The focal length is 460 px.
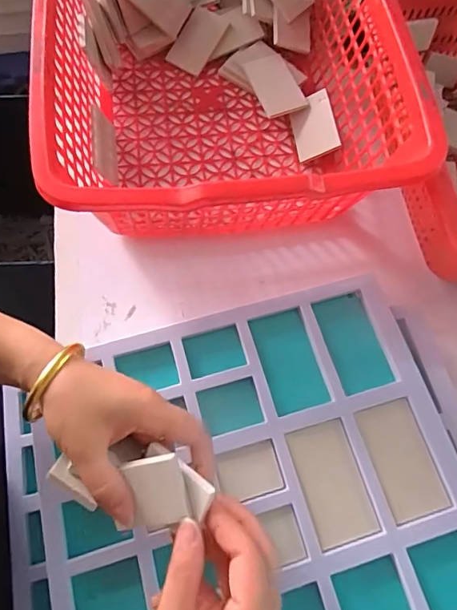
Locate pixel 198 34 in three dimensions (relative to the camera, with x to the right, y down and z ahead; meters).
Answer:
(-0.041, -0.378, 0.575)

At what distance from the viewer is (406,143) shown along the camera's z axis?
41.6 cm

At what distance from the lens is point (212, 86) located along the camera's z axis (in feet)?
1.911

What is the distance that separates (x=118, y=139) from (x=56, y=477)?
0.394 metres

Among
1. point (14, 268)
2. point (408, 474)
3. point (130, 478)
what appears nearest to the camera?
point (130, 478)

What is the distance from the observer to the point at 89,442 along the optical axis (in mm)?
310

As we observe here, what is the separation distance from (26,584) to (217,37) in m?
0.633

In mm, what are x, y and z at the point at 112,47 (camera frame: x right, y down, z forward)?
(-156, -348, 553)

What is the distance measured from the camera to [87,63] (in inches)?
20.06

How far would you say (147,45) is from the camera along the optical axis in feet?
1.836

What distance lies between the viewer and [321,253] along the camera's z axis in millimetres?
532

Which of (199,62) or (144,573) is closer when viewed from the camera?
(144,573)

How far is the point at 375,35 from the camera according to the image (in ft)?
1.468

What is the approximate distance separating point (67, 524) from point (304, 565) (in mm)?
193

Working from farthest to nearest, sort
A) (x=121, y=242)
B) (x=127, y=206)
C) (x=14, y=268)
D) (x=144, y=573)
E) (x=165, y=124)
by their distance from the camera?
(x=14, y=268)
(x=165, y=124)
(x=121, y=242)
(x=144, y=573)
(x=127, y=206)

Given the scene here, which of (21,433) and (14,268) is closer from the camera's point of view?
(21,433)

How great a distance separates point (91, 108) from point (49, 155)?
6.84 inches

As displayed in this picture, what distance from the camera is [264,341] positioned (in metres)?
0.458

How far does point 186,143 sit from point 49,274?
319 mm

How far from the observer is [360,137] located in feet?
1.614

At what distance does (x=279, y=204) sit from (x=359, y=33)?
0.223 meters

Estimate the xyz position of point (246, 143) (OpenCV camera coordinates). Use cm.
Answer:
(2.2, -21.0, 56.2)

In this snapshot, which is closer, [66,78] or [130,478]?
[130,478]
